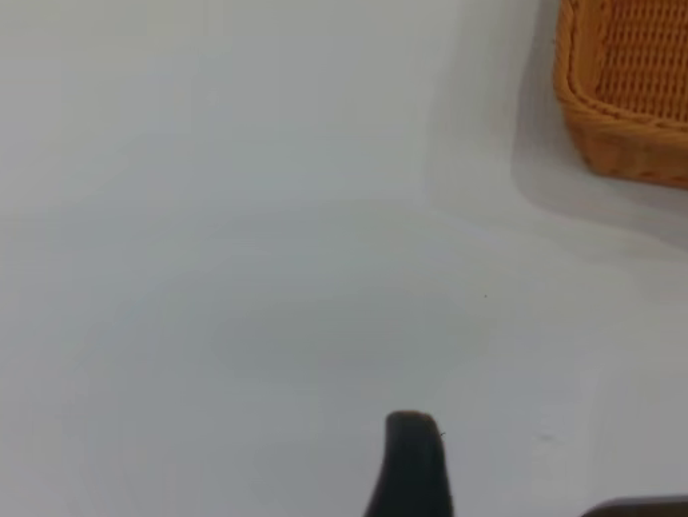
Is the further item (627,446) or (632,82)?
(632,82)

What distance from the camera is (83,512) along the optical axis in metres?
0.46

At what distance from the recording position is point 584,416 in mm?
482

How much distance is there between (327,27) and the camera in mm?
633

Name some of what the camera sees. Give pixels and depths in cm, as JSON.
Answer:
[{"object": "brown basket", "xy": [667, 70], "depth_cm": 58.5}]

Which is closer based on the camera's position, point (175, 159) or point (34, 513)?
point (34, 513)

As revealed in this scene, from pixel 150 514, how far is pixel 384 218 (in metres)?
0.24

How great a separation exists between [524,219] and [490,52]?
0.14 meters

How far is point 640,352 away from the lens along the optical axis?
1.640ft

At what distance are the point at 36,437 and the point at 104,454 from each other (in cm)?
4.4

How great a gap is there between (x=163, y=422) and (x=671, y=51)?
431 mm

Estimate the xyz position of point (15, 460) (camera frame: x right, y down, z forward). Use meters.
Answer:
(-0.193, 0.119, 0.479)

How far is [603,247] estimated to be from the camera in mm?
535

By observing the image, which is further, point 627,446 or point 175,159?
point 175,159

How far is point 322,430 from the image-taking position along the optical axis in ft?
1.58

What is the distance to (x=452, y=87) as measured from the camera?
60.2cm

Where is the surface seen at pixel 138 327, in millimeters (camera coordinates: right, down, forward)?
(-131, 44, 517)

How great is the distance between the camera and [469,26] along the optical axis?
0.63m
